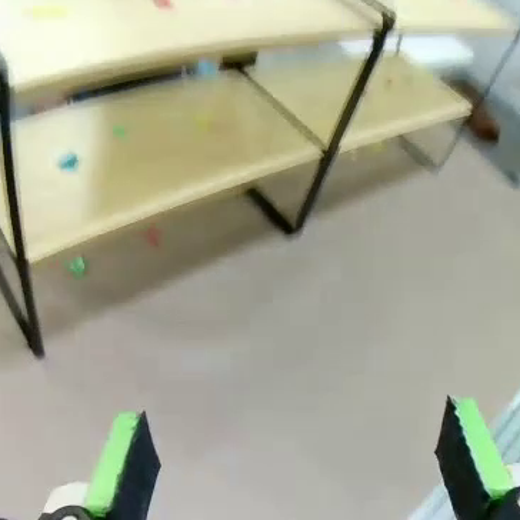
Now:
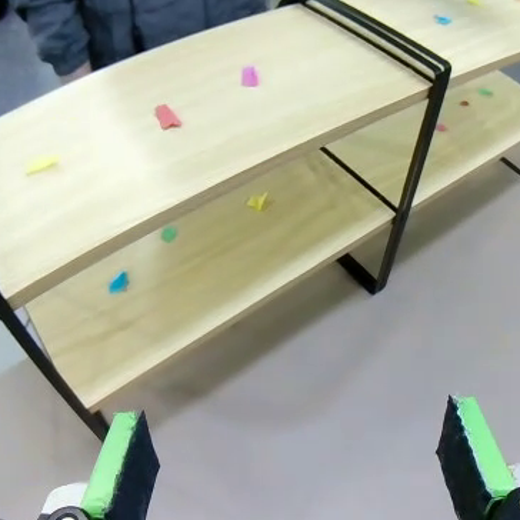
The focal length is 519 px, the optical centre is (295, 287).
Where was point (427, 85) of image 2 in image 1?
[374, 27]
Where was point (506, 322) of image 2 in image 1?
[409, 278]
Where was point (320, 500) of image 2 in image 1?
[232, 411]
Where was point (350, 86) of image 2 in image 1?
[314, 14]
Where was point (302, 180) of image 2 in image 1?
[243, 110]
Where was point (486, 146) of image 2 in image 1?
[406, 116]
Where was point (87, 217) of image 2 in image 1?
[89, 46]
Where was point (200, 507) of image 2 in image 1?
[110, 408]
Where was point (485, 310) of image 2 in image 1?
[390, 265]
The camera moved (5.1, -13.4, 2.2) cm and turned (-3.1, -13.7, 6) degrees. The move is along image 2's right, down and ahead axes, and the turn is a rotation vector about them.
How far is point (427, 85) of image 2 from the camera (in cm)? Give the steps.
Same point in image 1: (374, 27)
Lens distortion: too large to triangulate
Estimated depth: about 43.6 cm
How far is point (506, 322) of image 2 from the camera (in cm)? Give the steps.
Same point in image 1: (409, 278)
Lens distortion: too large to triangulate
Estimated depth: about 70.3 cm
